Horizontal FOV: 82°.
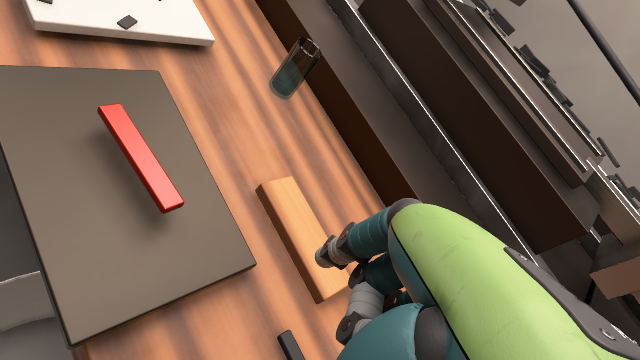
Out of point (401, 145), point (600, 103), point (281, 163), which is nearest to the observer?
point (281, 163)

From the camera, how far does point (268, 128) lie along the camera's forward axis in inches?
17.54

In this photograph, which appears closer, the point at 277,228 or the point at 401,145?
the point at 277,228

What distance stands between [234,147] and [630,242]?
568 millimetres

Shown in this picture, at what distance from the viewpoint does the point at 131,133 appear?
0.941 feet

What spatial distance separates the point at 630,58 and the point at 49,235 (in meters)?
2.447

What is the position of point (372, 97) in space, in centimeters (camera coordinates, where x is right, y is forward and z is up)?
(7.6, 53.5, 12.0)

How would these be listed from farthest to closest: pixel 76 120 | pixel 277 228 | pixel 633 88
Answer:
pixel 633 88
pixel 277 228
pixel 76 120

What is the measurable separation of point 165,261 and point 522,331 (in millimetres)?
253

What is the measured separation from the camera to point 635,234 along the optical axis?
20.62 inches

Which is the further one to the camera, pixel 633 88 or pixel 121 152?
pixel 633 88

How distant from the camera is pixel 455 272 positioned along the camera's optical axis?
95 mm

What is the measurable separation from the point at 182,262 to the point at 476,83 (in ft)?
1.470

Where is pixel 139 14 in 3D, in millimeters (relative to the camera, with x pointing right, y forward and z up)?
(-193, 394, 177)

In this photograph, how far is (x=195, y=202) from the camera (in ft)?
1.027

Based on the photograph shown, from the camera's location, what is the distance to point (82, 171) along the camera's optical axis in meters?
0.273

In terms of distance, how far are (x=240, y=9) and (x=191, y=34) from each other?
0.520ft

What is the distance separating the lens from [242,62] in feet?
1.596

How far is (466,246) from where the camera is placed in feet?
0.335

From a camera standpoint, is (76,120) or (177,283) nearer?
(177,283)

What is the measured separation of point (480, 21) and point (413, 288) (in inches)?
27.42

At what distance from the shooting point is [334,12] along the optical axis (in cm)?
62.1

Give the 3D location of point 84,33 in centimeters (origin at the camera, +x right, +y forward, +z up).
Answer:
(-22.4, 35.1, 14.0)
